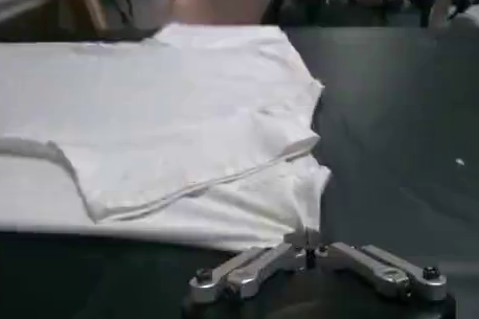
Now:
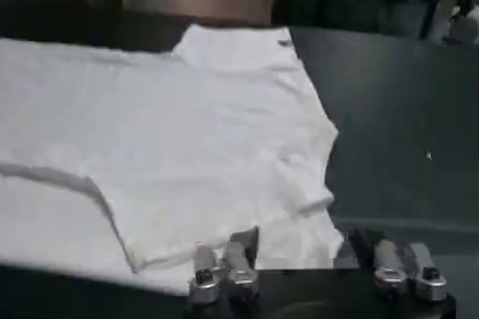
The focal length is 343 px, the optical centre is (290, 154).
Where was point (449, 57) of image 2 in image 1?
[460, 41]
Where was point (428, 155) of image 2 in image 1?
[457, 160]
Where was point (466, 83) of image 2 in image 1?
out of view
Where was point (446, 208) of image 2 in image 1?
out of view
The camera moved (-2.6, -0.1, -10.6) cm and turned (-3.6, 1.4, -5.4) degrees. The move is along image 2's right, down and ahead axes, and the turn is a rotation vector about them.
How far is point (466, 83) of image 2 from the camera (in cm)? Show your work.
Match in image 1: out of view, so can't triangulate
Depth by eye ≈ 53.2 cm
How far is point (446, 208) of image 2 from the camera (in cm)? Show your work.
Match in image 1: out of view, so can't triangulate
Depth by eye ≈ 33.8 cm
